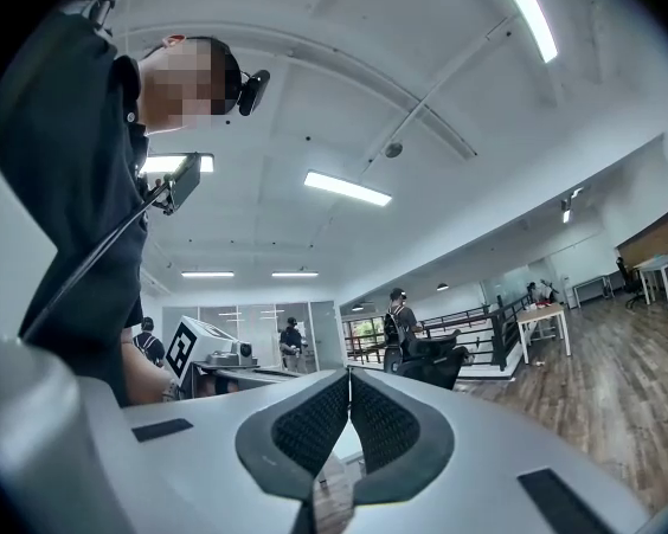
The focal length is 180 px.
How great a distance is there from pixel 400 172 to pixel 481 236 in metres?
1.73

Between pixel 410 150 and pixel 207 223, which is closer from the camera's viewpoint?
pixel 410 150

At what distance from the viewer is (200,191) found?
2.65m

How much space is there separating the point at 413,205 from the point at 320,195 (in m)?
1.93

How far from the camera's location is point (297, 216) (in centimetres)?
375.1

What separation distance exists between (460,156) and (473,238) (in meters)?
1.40

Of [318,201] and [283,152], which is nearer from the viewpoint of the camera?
[283,152]

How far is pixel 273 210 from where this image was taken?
3467 mm

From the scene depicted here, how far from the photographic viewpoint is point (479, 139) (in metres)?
1.91

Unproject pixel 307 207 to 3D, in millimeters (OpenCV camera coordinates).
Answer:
(-548, -1205, 3557)

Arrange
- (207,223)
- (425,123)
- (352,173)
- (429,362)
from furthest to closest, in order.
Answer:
(207,223)
(352,173)
(425,123)
(429,362)

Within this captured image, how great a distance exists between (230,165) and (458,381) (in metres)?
5.01

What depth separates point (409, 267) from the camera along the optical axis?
352.7 cm

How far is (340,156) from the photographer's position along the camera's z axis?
2569mm

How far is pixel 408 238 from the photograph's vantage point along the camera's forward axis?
3615 millimetres

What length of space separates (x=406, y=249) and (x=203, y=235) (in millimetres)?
4607

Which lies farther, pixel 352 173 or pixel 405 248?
pixel 405 248

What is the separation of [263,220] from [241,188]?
951 mm

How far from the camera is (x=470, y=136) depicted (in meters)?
1.91

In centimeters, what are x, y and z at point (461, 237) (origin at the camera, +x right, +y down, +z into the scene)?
(207.3, -52.4, 250.3)

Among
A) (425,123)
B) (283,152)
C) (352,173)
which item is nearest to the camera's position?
(425,123)

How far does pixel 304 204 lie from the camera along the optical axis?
345.2 cm

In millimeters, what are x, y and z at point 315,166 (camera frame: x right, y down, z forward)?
(-311, -1618, 2691)
